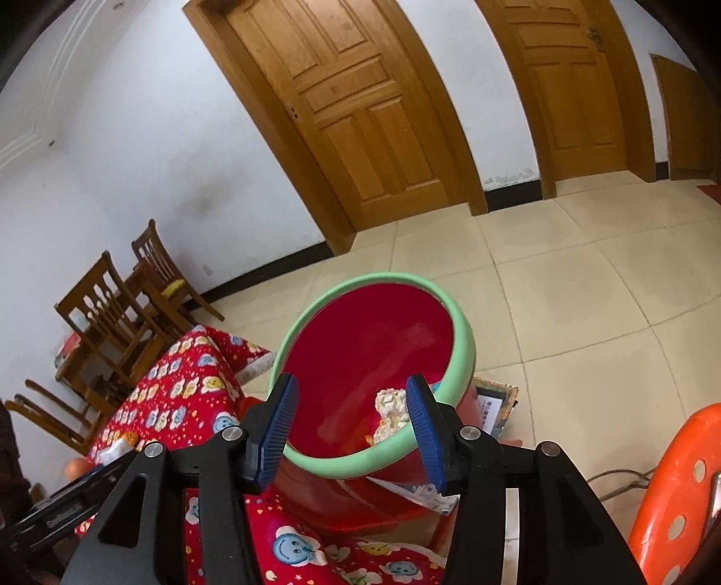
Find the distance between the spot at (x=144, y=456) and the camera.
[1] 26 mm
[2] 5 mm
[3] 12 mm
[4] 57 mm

4

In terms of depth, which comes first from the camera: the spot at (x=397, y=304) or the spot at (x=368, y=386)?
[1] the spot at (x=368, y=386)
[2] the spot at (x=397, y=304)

2

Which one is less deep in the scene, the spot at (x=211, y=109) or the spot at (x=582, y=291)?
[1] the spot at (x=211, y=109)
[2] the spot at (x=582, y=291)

2

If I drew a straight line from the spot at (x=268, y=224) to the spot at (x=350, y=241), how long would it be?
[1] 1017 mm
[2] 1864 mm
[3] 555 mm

3

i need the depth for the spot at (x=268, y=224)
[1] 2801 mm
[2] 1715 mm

2

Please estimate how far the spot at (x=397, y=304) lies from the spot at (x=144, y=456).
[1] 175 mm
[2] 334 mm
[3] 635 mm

2

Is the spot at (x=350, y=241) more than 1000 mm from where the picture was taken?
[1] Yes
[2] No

1

